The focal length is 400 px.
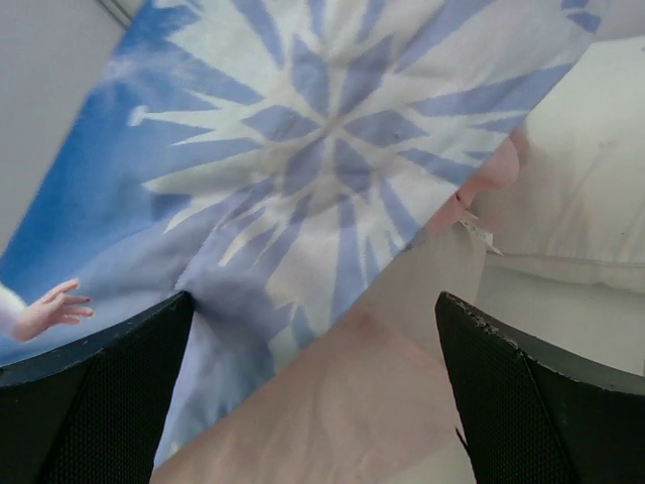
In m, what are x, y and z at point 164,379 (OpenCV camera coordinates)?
(-0.044, 0.038, 0.110)

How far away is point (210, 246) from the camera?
132 mm

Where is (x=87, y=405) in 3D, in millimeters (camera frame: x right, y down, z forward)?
(-46, 32, 77)

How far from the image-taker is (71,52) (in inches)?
28.66

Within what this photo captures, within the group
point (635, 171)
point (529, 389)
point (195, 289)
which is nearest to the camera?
point (529, 389)

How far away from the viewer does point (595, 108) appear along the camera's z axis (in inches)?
13.40

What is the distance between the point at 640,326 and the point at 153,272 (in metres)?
0.46

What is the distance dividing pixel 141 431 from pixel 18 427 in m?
0.04

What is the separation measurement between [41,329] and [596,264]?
402 millimetres

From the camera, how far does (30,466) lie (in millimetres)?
66

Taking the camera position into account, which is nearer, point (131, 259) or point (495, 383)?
point (495, 383)

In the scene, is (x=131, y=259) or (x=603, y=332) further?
(x=603, y=332)

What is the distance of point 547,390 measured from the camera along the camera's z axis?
3.03 inches

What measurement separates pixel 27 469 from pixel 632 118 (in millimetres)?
412

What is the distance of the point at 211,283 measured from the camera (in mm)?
132

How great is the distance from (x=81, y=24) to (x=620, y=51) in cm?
85.5

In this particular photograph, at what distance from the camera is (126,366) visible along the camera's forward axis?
0.09m

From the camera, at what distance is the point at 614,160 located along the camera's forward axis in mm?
312

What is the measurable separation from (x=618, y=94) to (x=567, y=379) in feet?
1.21

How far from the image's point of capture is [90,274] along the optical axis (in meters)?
0.15

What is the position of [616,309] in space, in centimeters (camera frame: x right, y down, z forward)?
(30.7, 6.7, 40.8)

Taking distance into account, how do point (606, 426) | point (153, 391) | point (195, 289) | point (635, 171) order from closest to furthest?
point (606, 426)
point (153, 391)
point (195, 289)
point (635, 171)
